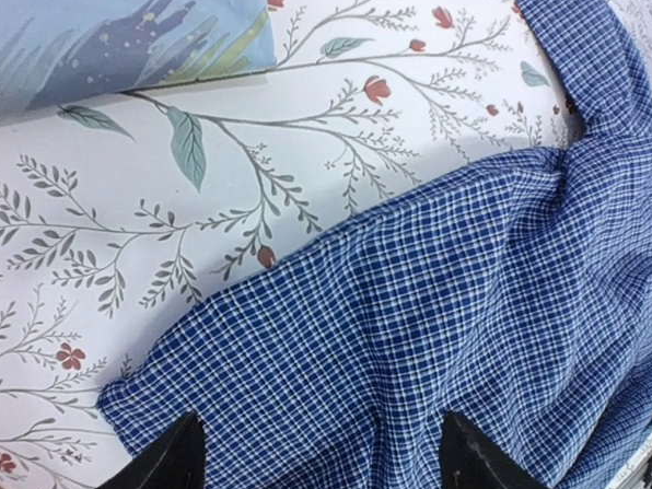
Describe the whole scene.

A crumpled blue and white checked fabric is spread over a white surface printed with leafy branches and small red flowers. Something with a blue, purple and green painterly pattern is at the top left. Two dark gripper fingertips show at the bottom edge.

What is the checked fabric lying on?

It is lying on a white surface printed with leafy branches and red flowers.

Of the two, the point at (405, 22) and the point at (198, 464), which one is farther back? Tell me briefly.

The point at (405, 22) is more distant.

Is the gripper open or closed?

Open, with its fingers apart.

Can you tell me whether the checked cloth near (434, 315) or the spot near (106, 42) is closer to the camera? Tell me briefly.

The spot near (106, 42), I think.

